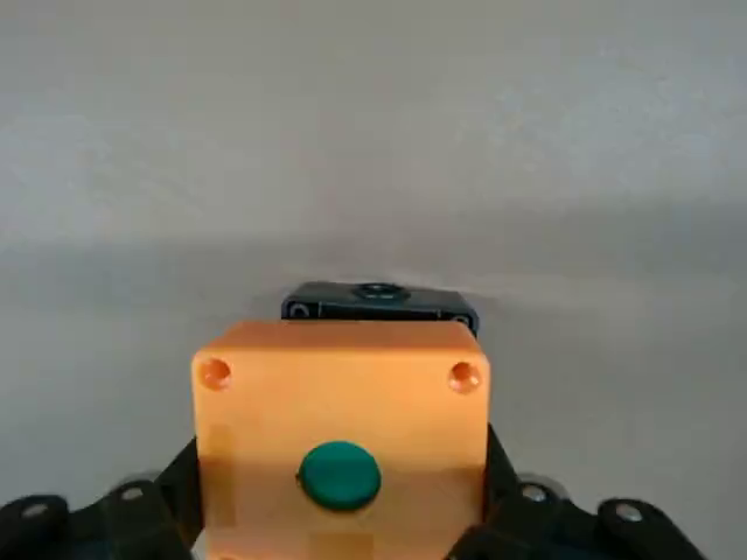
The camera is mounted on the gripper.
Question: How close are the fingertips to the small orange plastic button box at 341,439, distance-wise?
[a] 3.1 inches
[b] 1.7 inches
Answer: b

